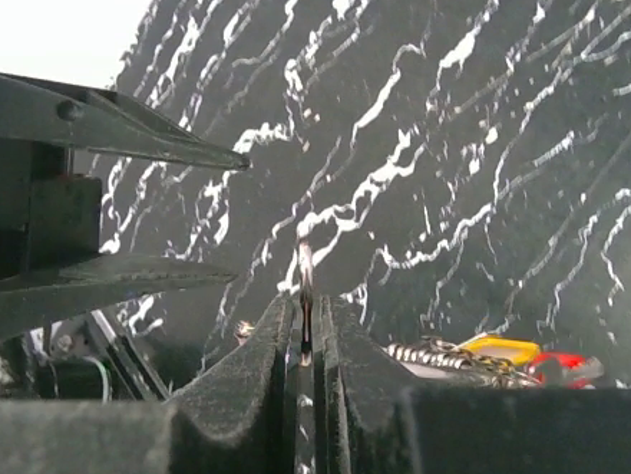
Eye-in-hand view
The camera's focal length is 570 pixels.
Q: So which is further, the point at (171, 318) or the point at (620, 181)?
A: The point at (171, 318).
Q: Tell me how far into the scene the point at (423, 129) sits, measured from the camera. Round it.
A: 38 centimetres.
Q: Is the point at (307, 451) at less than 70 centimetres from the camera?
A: Yep.
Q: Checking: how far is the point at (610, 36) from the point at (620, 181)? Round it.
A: 9 centimetres.
